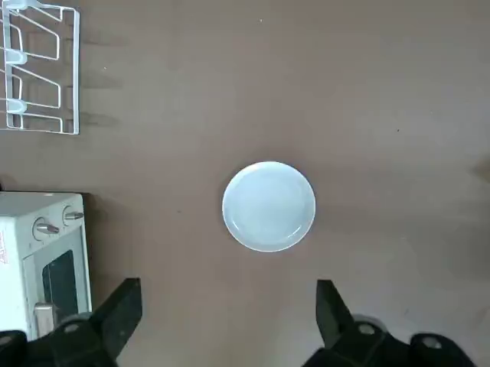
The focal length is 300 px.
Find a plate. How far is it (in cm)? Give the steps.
Location: (268, 198)
Endpoints: (222, 206), (315, 206)
Span in pixels = 315 − 222 = 93 px
True span ≈ 18.4 cm
Distance from the camera = focal length × true span ÷ span in pixels = 300 × 18.4 ÷ 93 = 59.4 cm
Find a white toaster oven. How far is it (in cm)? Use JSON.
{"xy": [44, 284], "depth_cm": 47.4}
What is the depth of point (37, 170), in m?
0.597
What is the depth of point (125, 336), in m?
0.121
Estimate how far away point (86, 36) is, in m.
0.553
